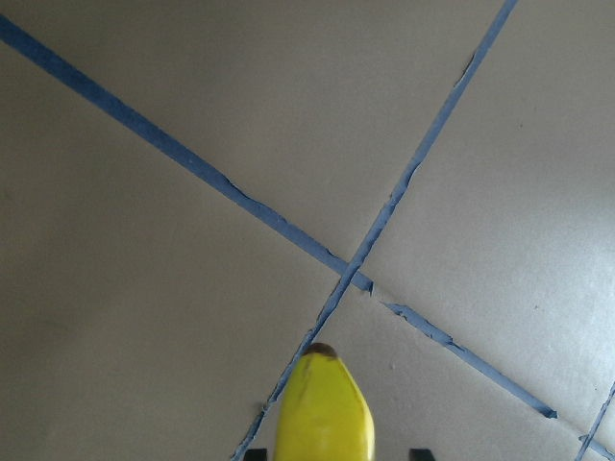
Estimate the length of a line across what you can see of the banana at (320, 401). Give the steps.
Actual size ~ 3.1 cm
Edges: (282, 401), (365, 401)
Size in pixels = 365 - 282 = 83 px
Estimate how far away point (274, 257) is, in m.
0.292
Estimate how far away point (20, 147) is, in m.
0.221
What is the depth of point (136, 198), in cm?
24.9
